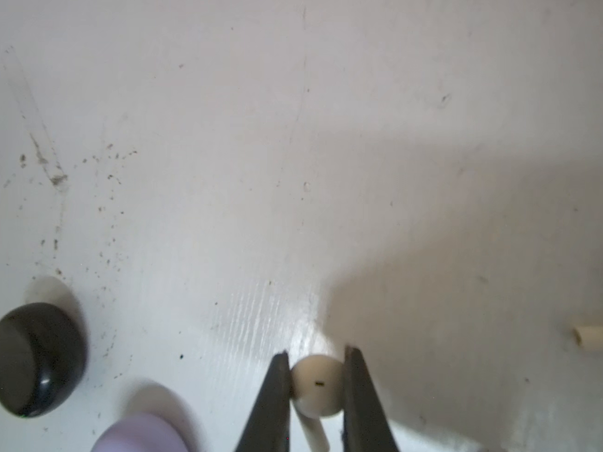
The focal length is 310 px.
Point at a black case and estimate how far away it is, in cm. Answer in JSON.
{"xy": [36, 360], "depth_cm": 13.7}
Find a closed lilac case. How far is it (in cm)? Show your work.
Position in the image: (141, 448)
Endpoints: (94, 444), (186, 444)
Span in the image = 186 − 94 = 92 px
Physical span ≈ 3.6 cm
Depth = focal length × physical span ÷ span in the image = 310 × 3.6 ÷ 92 = 12.1 cm
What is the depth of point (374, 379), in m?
0.11
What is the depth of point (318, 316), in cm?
11.2
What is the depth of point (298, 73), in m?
0.11
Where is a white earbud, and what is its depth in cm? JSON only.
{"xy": [315, 385], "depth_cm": 9.5}
